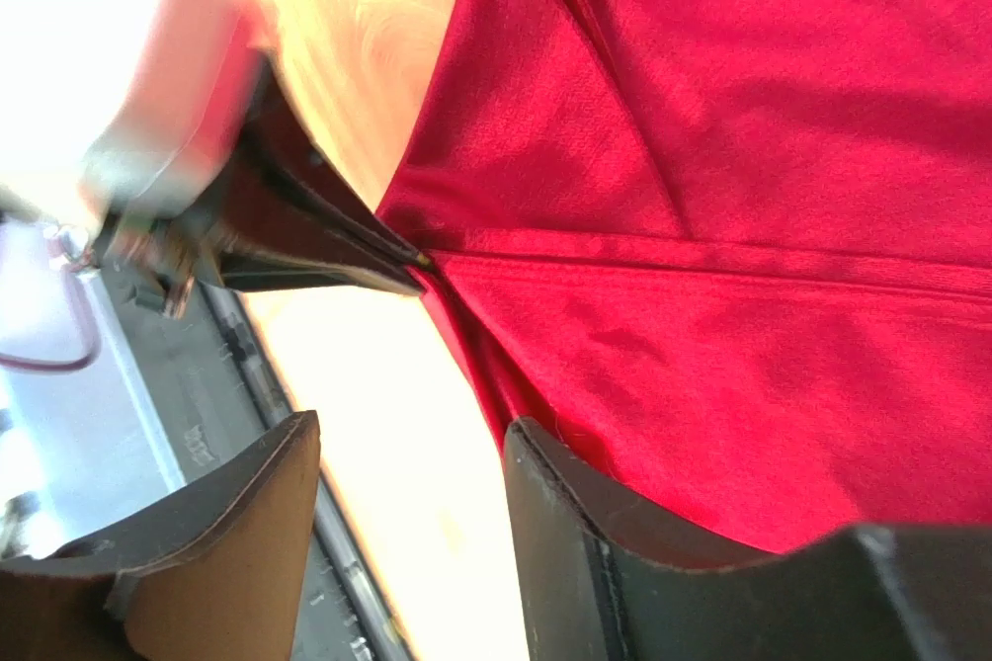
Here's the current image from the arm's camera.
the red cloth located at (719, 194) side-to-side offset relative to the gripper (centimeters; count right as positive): 9
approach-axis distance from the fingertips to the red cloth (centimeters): 7
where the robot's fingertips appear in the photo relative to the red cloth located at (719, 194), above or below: below
